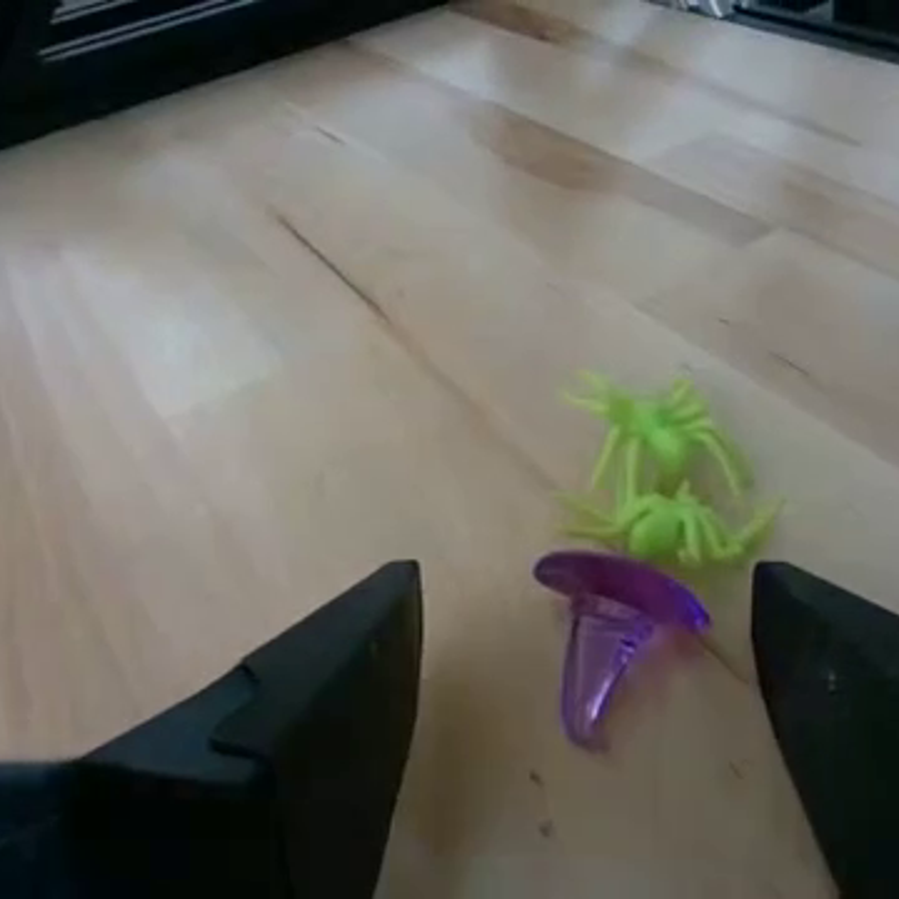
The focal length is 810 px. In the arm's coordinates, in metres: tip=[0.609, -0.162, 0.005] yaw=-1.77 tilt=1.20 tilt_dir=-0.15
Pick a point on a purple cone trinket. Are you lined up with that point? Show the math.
Purple cone trinket: at (613, 635)
Going straight down, the gripper lands at: (591, 598)
Offset right in the picture ≈ 0.003 m
Offset up in the picture ≈ -0.005 m
Picture right, in the arm's axes = (cos(yaw), sin(yaw)) = (cos(-1.77), sin(-1.77)) = (-0.198, -0.980)
Picture up, in the arm's axes = (-sin(yaw), cos(yaw)) = (0.980, -0.198)
Move = offset right * picture right + offset up * picture up = 0.003 * (-0.198, -0.980) + (-0.005) * (0.980, -0.198) = (-0.005, -0.002) m
New position = tip + move = (0.609, -0.162) + (-0.005, -0.002) = (0.604, -0.164) m
Distance to move = sqrt((-0.005)^2 + (-0.002)^2) = 0.005 m
Lined up (within 0.02 m)? 0.005 < 0.02, so yes
